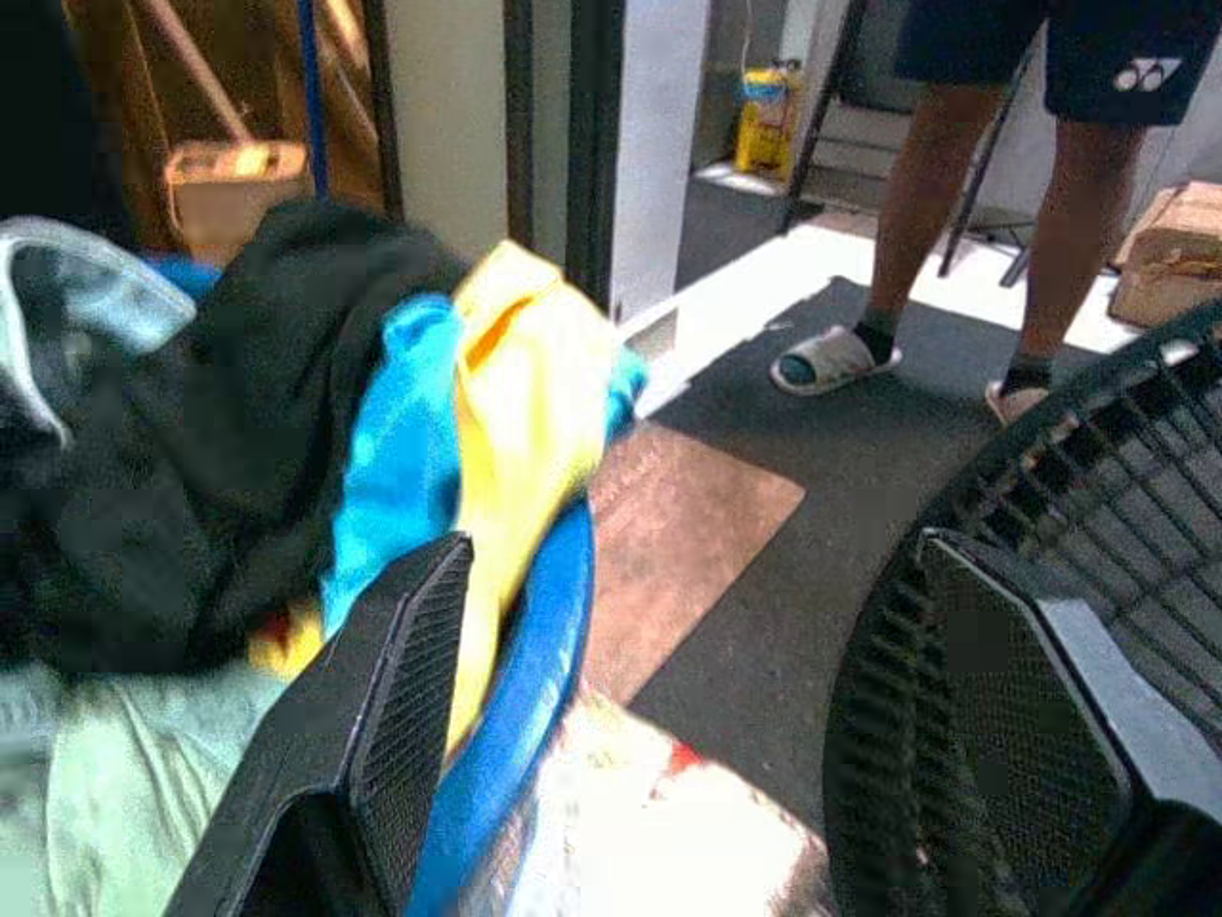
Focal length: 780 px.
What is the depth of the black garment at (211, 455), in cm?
22.7
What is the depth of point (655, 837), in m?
0.424
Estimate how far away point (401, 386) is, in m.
0.215
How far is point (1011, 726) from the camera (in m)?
0.085
